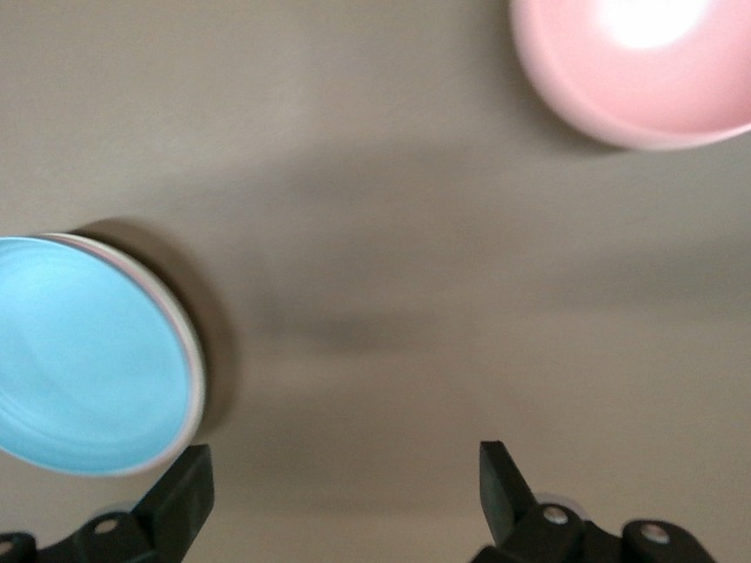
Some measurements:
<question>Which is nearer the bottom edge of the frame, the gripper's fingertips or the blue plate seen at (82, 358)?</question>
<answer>The gripper's fingertips are nearer the bottom of the frame than the blue plate seen at (82, 358).</answer>
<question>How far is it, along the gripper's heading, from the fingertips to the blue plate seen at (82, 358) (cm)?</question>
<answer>Something like 16 cm.</answer>
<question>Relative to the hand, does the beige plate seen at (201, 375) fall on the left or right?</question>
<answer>Left, I think.</answer>
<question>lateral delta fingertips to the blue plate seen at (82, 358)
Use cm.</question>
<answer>It's 20 cm left.</answer>
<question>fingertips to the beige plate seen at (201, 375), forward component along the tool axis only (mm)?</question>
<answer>The beige plate seen at (201, 375) is 140 mm ahead.</answer>
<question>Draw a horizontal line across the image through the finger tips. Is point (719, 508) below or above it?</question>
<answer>In the image, point (719, 508) is below the finger tips.</answer>
